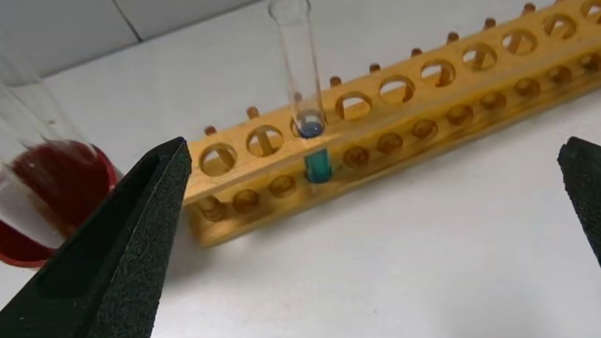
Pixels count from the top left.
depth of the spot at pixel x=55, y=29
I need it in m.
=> 0.425
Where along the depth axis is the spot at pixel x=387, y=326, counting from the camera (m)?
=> 0.318
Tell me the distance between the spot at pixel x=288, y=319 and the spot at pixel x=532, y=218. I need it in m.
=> 0.190
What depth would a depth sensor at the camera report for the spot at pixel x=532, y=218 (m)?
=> 0.335
